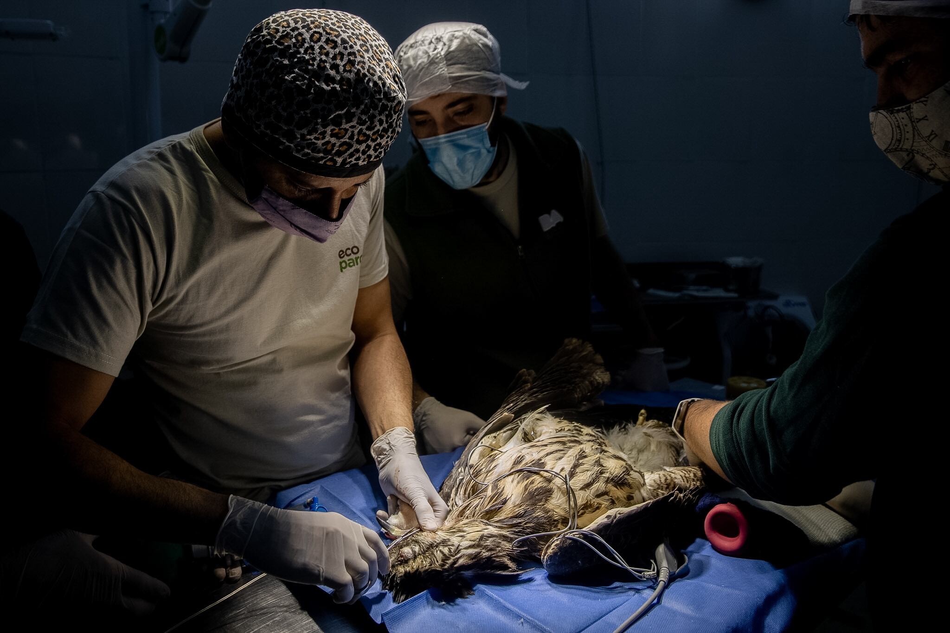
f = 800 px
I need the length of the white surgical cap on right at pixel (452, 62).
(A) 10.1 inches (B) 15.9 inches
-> A
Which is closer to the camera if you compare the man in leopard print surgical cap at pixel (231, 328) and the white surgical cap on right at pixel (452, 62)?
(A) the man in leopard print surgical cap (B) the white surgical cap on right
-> A
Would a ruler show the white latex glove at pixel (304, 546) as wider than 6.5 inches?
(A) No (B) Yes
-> A
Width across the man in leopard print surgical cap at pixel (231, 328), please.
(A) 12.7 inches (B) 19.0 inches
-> B
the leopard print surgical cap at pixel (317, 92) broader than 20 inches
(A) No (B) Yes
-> A
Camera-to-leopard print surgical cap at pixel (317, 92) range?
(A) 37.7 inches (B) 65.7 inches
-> A
